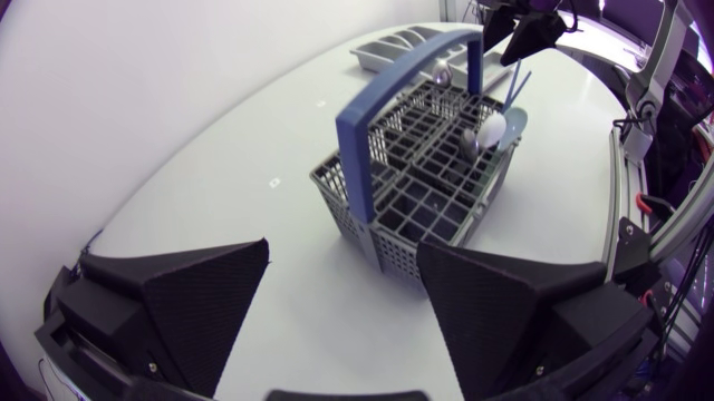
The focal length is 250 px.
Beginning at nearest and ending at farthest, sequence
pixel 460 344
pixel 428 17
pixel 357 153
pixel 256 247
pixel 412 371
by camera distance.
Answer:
pixel 460 344
pixel 256 247
pixel 357 153
pixel 412 371
pixel 428 17

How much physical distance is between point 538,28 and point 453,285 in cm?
32.2

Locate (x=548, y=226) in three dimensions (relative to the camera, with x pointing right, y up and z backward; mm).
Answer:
(275, -62, -260)

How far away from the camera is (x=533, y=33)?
20.6 centimetres

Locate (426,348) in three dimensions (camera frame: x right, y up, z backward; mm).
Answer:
(84, -176, -215)

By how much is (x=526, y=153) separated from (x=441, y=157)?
0.238 m

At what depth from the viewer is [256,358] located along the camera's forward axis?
0.237 meters

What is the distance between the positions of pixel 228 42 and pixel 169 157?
0.359 m

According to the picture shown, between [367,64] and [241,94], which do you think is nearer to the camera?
[367,64]

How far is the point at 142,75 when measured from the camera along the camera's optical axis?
1.407 ft

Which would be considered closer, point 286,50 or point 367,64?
point 367,64

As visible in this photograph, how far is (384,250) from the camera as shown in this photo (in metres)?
0.226

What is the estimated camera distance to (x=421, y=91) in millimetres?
296

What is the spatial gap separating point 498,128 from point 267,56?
0.685 metres

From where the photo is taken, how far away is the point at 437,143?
24.6 cm

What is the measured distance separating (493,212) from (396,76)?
0.800ft

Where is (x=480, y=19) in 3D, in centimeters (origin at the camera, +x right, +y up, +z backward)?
(81.6, 99.2, -115.2)

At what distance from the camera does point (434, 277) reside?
8.8 centimetres

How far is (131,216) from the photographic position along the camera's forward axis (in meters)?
0.463

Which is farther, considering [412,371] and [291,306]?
[291,306]

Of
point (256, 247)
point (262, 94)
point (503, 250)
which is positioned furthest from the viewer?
point (262, 94)

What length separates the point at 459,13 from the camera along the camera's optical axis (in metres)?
1.151

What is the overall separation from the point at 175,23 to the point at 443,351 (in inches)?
31.73
